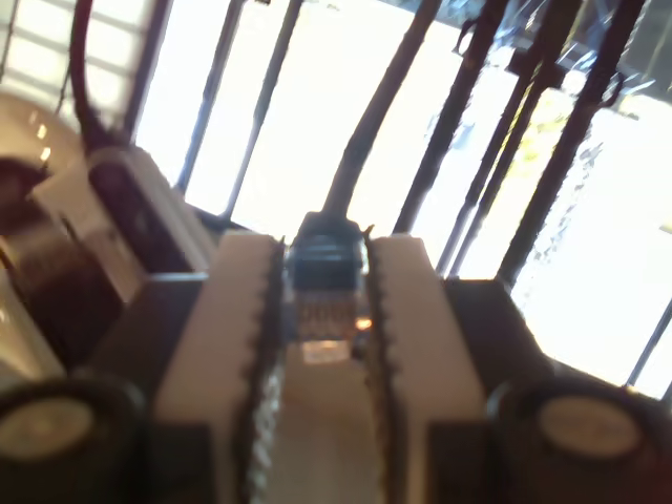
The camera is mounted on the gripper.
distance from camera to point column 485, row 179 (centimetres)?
Close to 286.2 cm.

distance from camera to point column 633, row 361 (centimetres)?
Close to 291.0 cm.

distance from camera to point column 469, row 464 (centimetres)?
Close to 6.9 cm.

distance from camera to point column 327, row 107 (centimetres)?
Close to 290.2 cm.

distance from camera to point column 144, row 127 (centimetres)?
Close to 312.6 cm.

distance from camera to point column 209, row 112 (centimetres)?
Close to 303.1 cm.

